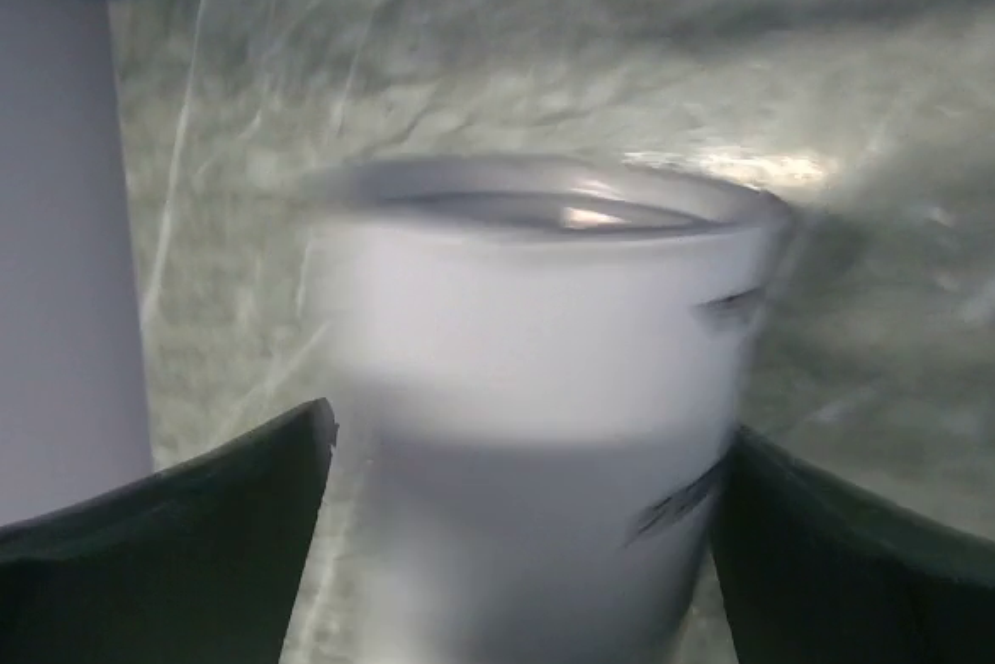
TCP to the white tube at x=73, y=396 along tool axis (centimeters) = 9.0
the white tube at x=73, y=396 side-to-side offset (centimeters) = left: 21.2
